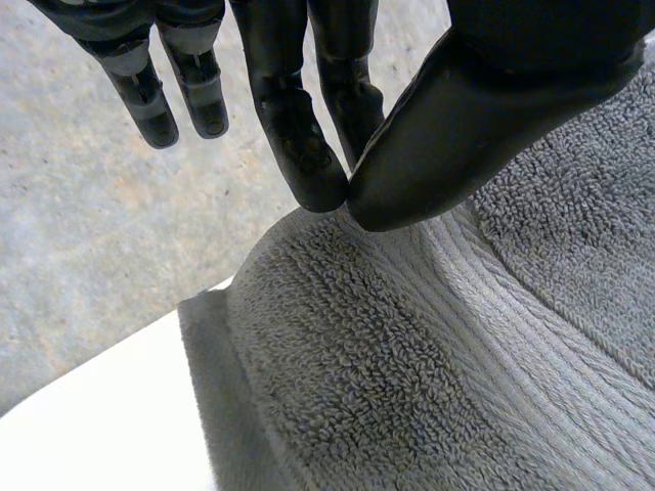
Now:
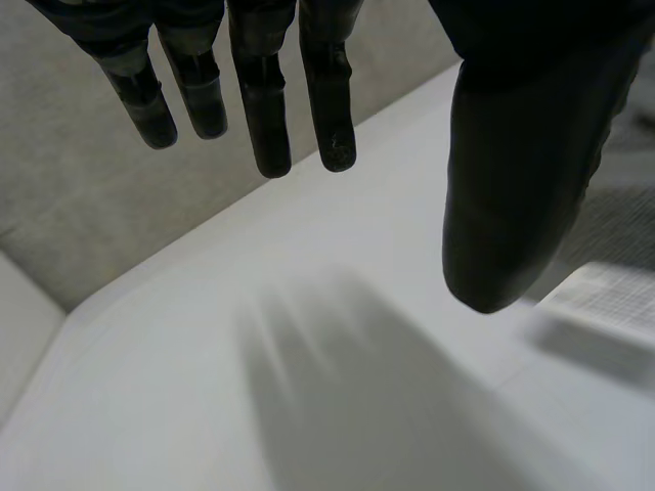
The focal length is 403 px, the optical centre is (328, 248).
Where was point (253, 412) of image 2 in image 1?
out of view
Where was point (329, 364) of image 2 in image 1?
out of view
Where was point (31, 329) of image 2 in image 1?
out of view
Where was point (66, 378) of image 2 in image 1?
out of view
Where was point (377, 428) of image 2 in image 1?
out of view
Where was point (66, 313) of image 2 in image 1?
out of view
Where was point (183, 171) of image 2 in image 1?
[170, 238]
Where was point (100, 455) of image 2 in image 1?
out of view
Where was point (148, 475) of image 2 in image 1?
out of view
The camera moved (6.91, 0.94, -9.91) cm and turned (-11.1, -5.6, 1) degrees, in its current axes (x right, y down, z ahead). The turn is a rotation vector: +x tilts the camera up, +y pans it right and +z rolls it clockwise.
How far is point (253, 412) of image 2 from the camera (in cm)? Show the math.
Same point in image 1: out of view, so can't triangulate
Estimated depth ≈ 26.0 cm
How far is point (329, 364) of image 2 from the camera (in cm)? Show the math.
Same point in image 1: out of view, so can't triangulate
Estimated depth ≈ 26.4 cm
